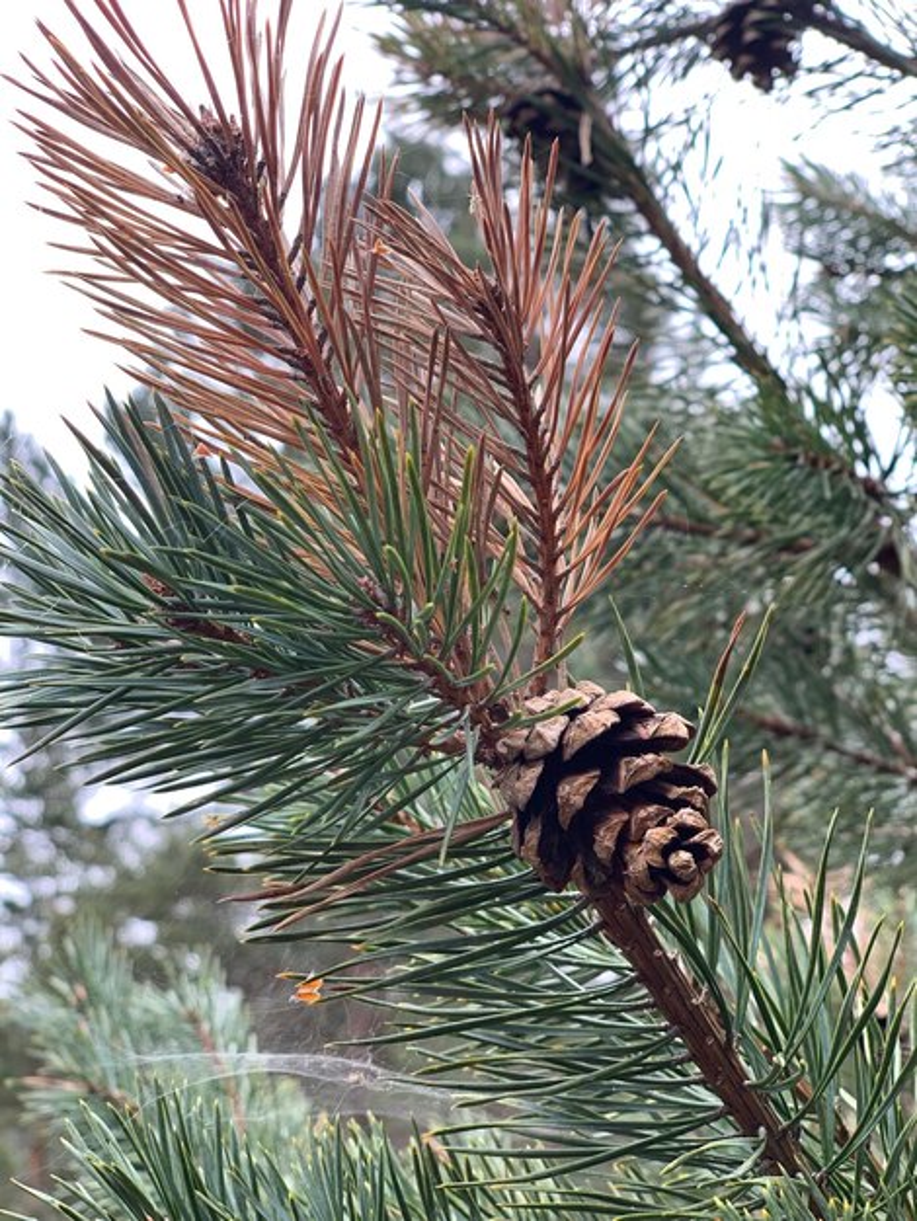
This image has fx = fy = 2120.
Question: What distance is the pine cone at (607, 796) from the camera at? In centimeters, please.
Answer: 36.8 cm

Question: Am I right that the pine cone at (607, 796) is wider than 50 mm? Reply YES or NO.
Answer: NO

